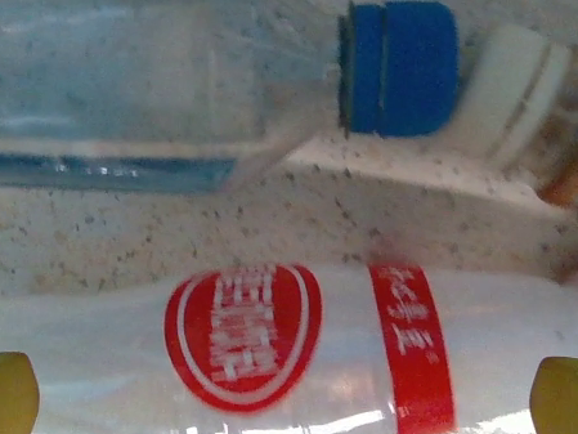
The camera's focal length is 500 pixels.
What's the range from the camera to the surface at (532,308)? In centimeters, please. About 12.3 cm.
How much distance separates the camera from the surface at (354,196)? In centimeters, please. About 15.0 cm.
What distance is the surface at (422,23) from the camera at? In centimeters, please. About 11.0 cm.
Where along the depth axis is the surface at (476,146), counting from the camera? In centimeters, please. About 11.7 cm.
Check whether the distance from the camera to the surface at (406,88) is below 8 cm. No.
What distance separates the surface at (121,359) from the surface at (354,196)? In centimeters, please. About 7.9 cm.
